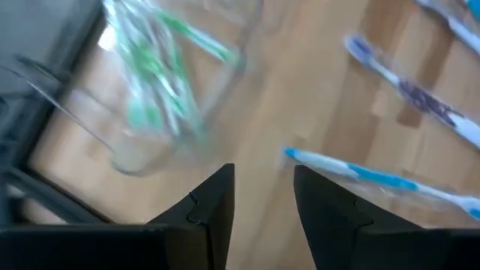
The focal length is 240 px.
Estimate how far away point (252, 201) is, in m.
0.234
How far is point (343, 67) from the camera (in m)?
0.246
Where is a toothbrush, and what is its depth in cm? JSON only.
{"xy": [415, 96], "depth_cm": 22.4}
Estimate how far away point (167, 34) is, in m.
0.276
